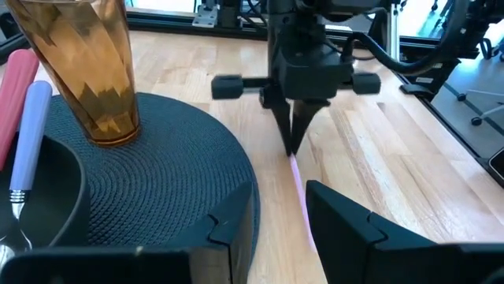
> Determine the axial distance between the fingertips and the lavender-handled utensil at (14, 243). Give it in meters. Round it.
~0.05 meters.
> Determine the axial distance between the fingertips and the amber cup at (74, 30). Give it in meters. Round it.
~0.13 meters.
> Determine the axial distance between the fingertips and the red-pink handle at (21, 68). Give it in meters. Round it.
~0.11 meters.
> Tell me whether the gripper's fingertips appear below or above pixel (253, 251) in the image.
Above.
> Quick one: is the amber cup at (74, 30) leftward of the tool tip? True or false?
True.
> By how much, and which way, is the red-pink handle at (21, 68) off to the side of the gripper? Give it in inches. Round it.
Left by 8 inches.
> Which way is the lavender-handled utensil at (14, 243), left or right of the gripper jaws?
Left.
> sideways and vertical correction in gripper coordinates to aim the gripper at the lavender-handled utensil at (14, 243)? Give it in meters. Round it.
Left by 0.18 meters, down by 0.07 meters.
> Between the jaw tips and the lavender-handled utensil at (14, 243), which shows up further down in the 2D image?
The lavender-handled utensil at (14, 243).
